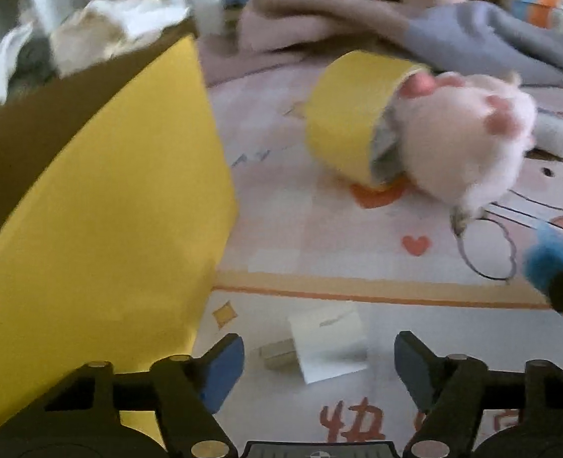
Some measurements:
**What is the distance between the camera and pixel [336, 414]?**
The depth is 5.8 inches.

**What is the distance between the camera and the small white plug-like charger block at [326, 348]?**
The depth is 5.7 inches.

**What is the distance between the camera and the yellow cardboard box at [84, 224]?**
The depth is 4.3 inches.

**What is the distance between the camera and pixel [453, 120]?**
The depth is 7.0 inches.

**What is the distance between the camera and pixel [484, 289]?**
The depth is 6.9 inches.

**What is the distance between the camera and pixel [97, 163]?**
The depth is 4.5 inches.

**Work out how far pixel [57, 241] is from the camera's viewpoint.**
It's roughly 3.8 inches from the lens.

